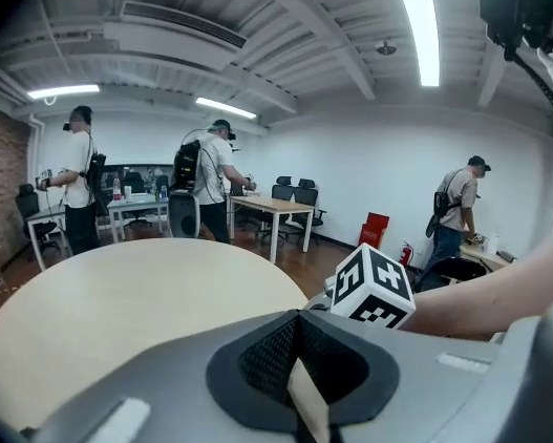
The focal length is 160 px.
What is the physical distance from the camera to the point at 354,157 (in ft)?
8.29

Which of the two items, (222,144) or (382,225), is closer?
(222,144)

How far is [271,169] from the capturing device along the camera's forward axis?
4039mm

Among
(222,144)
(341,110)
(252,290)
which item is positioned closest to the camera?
(252,290)

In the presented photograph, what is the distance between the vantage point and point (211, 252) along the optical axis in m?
0.64

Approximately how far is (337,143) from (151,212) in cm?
438.4

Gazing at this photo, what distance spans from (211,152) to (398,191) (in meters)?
2.61

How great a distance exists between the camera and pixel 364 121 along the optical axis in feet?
7.38

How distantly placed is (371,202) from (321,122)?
1884 mm

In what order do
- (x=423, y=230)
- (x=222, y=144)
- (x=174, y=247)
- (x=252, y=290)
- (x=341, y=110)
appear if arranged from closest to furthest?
(x=252, y=290) → (x=174, y=247) → (x=222, y=144) → (x=423, y=230) → (x=341, y=110)

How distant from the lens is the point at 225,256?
2.022 ft

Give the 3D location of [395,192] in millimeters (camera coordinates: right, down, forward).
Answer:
(1886, -501, 2115)

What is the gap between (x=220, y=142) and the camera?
1.30m

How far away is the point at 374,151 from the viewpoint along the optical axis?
88.74 inches

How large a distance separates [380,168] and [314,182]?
1278 mm

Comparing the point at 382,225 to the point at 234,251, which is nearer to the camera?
the point at 234,251

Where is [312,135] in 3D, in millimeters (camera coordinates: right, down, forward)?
(707, -1808, 3062)

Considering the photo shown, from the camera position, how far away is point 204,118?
318.3 cm

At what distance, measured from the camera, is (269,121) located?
12.560 ft

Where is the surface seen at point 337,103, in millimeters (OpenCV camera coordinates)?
(1081, -2276, 2500)

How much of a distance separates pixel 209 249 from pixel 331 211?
2.75 m

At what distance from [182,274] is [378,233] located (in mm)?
2534

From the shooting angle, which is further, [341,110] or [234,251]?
[341,110]
